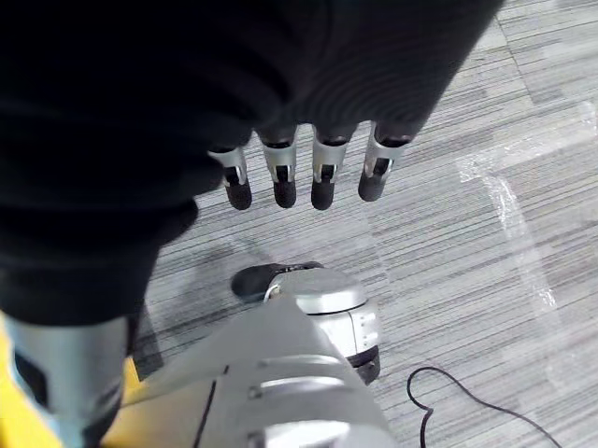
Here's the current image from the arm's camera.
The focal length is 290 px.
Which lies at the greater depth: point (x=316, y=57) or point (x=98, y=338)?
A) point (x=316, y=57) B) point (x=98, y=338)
B
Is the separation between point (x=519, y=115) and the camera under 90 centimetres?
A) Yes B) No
A
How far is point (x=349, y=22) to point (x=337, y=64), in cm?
1.3 centimetres
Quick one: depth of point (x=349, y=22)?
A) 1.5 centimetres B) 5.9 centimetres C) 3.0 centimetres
B
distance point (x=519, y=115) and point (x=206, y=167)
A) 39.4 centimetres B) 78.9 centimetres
B
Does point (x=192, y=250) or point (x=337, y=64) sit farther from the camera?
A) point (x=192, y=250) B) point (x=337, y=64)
A
